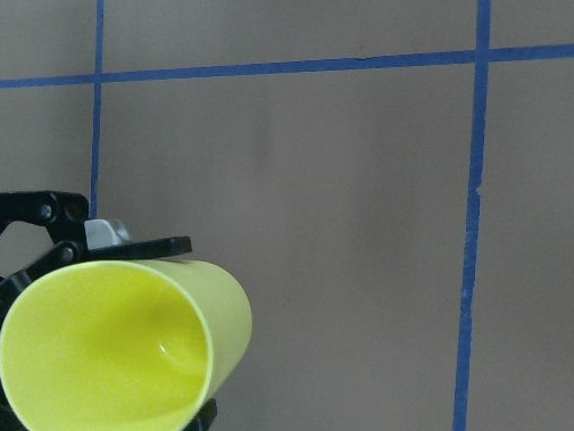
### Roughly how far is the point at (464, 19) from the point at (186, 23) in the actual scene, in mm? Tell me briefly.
It comes to 260 millimeters.

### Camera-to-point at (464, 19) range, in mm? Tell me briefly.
Estimated at 400 millimeters.

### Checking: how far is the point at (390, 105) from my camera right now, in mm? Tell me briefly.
427 millimeters.

